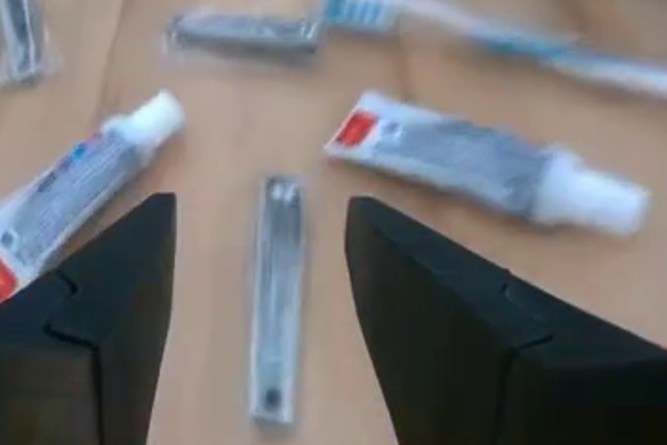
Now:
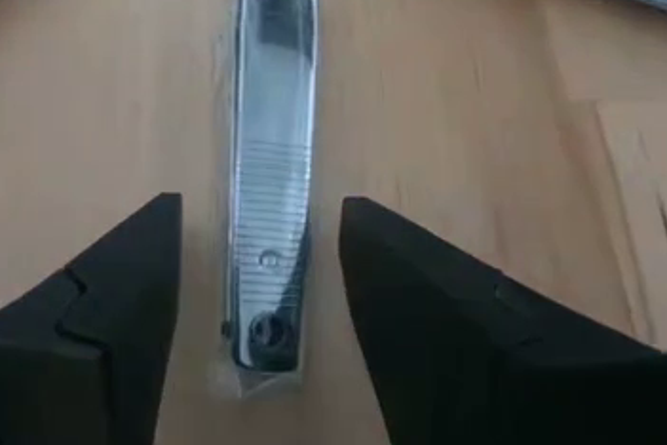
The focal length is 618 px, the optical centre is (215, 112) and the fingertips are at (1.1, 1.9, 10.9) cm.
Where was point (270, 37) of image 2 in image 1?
[278, 231]
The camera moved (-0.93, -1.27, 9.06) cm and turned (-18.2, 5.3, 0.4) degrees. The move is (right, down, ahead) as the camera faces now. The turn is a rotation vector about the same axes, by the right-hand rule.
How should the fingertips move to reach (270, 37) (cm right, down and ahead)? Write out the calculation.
Match in image 1: (278, 231)
Lens distortion: small
With the camera's turn undone = (278, 231) rotated by (18.2, -5.3, -0.4) degrees = (220, 32)
Shift in x = 220 - 270 = -50 px
Pixels from centre = 220 - 215 = 5 px
Depth = (focal length * move right - pixels from centre * move ahead) / shift = (618 * (-0.93) - 5 * 9.06) / (-50) = (-574.74 - 45.3) / (-50) = -620.04 / (-50) = 12.4 cm
Right of the camera = (x - centre x) * depth / focal length = (270 - 215) * 12.4 / 618 = 1.1 cm
Down from the camera = (y - centre y) * depth / focal length = (37 - 112) * 12.4 / 618 = -1.5 cm
From the fingertips = (right, down, depth) - fingertips = (1.1, -1.5, 12.4) - (1.1, 1.9, 10.9) = (0.0, -3.4, 1.5) cm
Is that point where the fingertips would close? no
